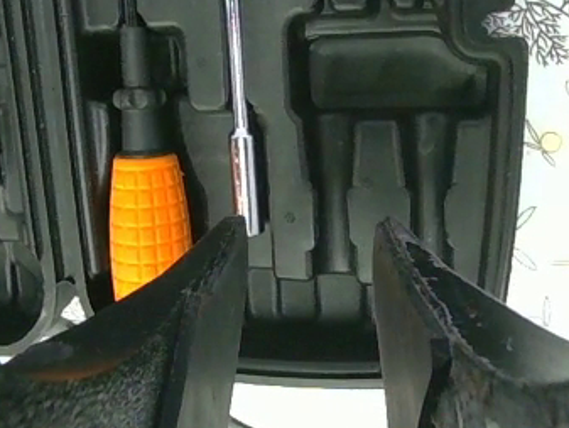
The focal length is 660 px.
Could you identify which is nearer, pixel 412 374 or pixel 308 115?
pixel 412 374

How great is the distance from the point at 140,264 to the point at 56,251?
0.037 metres

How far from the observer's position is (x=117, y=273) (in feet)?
0.743

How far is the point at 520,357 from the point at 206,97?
15.5 cm

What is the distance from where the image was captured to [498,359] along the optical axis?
0.073 metres

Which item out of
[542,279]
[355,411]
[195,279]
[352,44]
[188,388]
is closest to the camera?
[188,388]

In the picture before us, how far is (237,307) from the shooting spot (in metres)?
0.133

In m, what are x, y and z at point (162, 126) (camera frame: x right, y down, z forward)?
(-0.040, -0.029, 0.219)

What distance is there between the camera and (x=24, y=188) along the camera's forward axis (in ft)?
0.750

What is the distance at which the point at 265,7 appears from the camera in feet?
0.641

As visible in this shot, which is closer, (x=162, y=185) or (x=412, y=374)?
(x=412, y=374)

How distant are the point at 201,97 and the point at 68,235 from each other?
71mm

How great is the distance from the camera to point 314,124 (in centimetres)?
20.6

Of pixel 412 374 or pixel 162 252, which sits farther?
pixel 162 252

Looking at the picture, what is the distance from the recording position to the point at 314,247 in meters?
0.216

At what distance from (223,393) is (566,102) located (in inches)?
5.74

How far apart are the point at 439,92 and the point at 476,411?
0.500 ft

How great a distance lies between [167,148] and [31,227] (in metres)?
0.057

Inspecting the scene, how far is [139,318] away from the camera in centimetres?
9.0

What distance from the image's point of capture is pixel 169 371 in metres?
0.078

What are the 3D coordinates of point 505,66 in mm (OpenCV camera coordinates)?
(61, -40, 177)

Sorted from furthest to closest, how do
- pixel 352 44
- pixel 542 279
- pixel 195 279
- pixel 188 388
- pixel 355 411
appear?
pixel 355 411
pixel 542 279
pixel 352 44
pixel 195 279
pixel 188 388

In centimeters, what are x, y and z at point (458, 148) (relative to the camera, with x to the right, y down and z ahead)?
(5.1, -1.9, 19.1)
